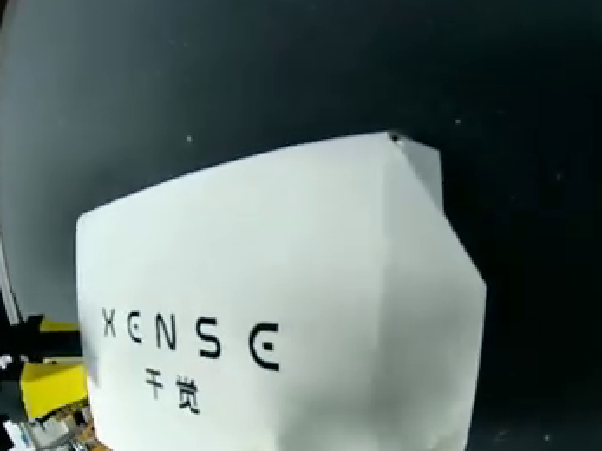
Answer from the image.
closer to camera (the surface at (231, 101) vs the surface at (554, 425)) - The surface at (554, 425)
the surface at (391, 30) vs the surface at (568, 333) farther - The surface at (391, 30)
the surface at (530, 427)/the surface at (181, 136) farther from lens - The surface at (181, 136)
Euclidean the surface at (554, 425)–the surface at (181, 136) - 22.8 centimetres
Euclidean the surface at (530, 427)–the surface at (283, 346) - 10.7 centimetres
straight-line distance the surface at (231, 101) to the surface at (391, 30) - 8.1 centimetres
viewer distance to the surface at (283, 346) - 10.6 centimetres
